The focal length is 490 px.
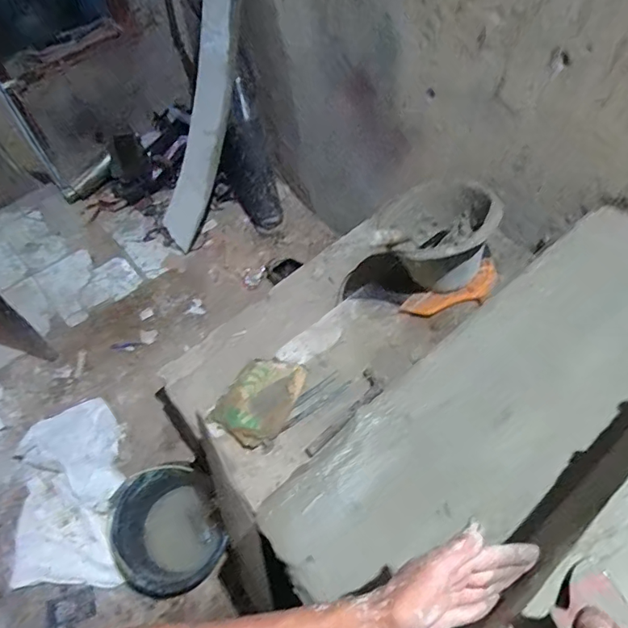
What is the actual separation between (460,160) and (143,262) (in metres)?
1.249

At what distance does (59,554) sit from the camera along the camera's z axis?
1328 millimetres

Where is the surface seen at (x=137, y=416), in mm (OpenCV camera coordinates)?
(-572, 331, 1578)

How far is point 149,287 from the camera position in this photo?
1.820 meters

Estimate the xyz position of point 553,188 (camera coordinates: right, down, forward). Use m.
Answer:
(0.512, -0.268, 1.041)

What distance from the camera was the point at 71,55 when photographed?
184.1 cm

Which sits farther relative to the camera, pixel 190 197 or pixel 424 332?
pixel 190 197

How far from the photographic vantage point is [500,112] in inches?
40.53

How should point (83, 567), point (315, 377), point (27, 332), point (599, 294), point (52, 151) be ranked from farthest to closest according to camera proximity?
point (52, 151) > point (27, 332) > point (83, 567) > point (315, 377) > point (599, 294)

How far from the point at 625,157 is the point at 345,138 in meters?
0.919

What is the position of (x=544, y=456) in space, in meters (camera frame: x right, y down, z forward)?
(0.334, 0.207, 0.707)

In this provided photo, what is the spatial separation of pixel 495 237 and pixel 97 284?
1.430 meters

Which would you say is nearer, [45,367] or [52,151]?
[45,367]

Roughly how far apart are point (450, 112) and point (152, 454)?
4.140 feet

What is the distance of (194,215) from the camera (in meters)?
1.859

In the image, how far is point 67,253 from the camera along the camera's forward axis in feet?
6.290

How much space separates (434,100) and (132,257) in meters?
1.286

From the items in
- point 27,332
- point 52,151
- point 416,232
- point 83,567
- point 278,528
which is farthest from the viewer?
point 52,151

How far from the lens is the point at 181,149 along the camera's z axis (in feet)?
6.434

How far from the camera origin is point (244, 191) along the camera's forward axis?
1.937 m

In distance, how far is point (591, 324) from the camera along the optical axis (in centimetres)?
82.7

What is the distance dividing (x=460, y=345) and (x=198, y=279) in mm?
1253

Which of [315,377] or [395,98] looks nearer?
[315,377]
